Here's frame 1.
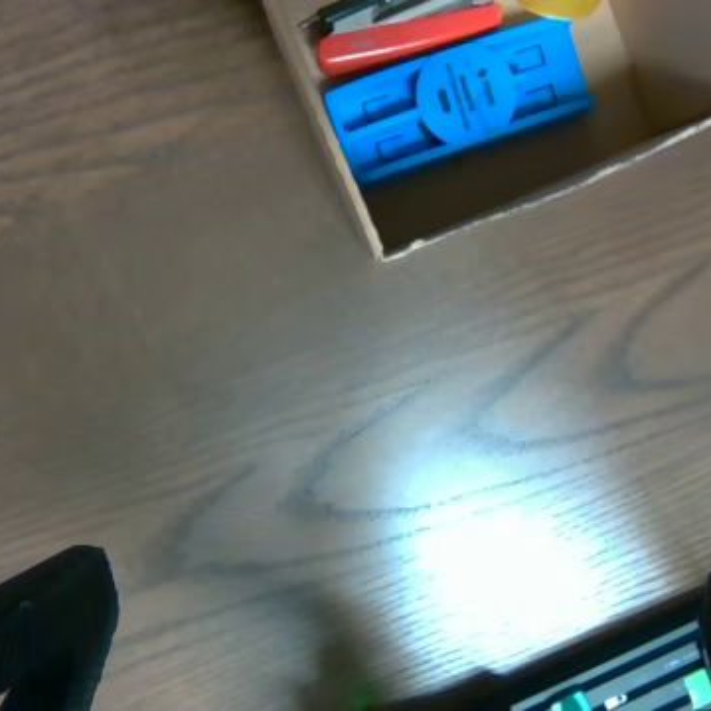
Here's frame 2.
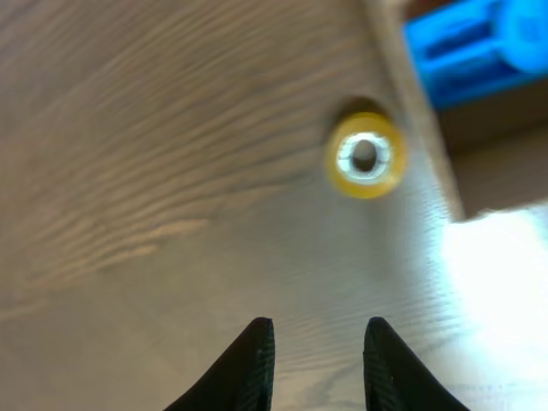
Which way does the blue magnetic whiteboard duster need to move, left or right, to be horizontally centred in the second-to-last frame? Left.
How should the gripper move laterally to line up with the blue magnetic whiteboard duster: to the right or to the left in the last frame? Right.
